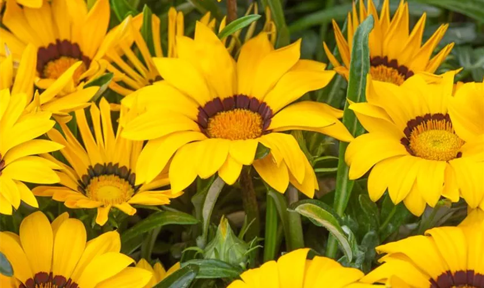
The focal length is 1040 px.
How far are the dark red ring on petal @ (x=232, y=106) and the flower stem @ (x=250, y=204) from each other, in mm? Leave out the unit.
39
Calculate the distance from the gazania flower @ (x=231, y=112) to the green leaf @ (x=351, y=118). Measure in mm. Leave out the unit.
46
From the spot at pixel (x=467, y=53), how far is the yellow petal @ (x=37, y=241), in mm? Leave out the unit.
244
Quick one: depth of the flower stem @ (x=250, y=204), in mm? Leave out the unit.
407
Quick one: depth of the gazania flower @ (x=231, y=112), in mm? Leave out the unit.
395
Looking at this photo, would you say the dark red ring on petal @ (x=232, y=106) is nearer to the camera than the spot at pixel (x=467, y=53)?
Yes
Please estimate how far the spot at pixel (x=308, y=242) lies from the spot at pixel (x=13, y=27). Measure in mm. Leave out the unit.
152
